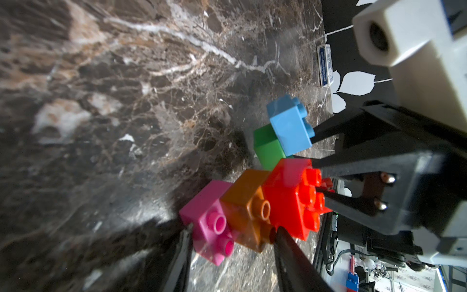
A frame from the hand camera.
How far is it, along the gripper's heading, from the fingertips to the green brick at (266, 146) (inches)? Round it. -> About 2 inches.
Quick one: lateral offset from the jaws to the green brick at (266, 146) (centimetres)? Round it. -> 3 centimetres to the right or so.
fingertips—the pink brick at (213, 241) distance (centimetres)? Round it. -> 1 centimetre, roughly.
